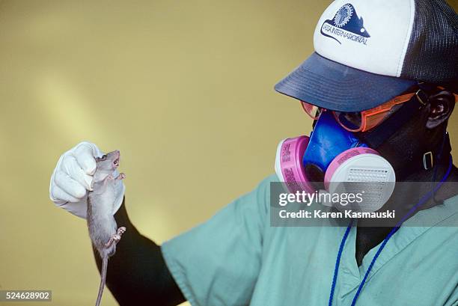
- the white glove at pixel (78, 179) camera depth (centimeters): 129.1
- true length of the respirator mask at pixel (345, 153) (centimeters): 20.2
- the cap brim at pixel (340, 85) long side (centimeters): 16.8
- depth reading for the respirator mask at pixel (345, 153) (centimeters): 118.3
